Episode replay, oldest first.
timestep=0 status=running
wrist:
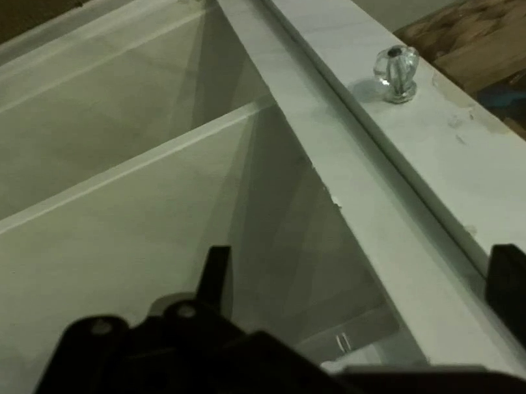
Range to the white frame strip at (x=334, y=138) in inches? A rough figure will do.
approximately 12 in
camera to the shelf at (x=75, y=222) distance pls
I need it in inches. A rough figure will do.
approximately 18 in
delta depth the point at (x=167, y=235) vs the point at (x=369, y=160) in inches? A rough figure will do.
approximately 8 in
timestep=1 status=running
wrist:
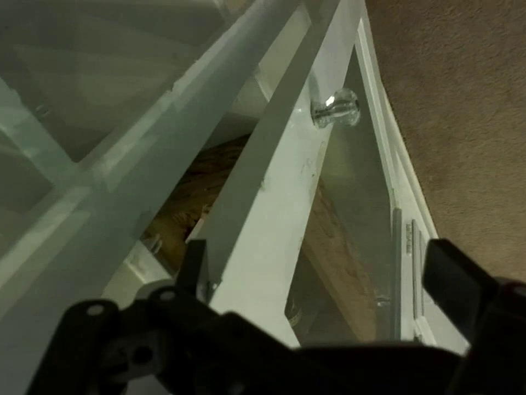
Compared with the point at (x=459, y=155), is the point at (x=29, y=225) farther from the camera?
nope
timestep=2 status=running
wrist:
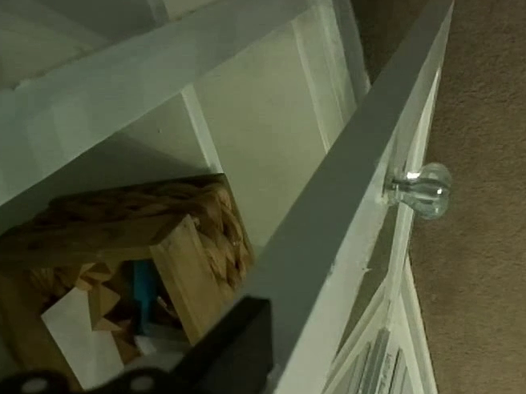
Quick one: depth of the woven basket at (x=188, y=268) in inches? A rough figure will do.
approximately 16 in
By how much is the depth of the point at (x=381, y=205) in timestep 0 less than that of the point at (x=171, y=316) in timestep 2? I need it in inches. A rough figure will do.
10 in
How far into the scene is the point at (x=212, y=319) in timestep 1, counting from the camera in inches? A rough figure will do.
approximately 4 in
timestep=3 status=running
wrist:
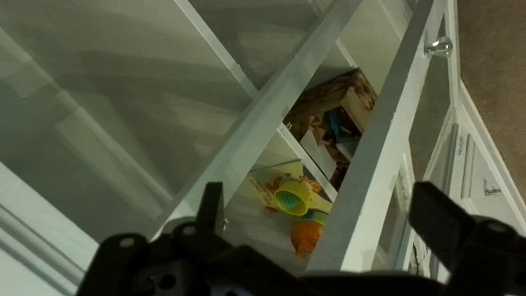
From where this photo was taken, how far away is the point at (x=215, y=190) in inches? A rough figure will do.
approximately 6 in
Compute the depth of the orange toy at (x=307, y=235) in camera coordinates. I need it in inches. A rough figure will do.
approximately 22 in
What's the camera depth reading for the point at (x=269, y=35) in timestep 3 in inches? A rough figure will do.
approximately 28 in
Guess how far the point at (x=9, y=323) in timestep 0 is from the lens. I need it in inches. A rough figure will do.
approximately 20 in
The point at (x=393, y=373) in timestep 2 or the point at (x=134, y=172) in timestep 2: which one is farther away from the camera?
the point at (x=393, y=373) in timestep 2
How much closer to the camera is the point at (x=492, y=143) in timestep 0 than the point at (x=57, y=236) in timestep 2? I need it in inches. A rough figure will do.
7 in
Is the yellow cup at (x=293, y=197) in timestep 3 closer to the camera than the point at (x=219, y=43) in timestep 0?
yep
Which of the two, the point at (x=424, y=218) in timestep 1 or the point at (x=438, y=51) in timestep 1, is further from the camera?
the point at (x=424, y=218) in timestep 1
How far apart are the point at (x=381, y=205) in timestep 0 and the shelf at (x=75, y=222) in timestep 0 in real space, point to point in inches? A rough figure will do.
approximately 12 in
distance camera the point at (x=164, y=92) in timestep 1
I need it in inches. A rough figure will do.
approximately 9 in
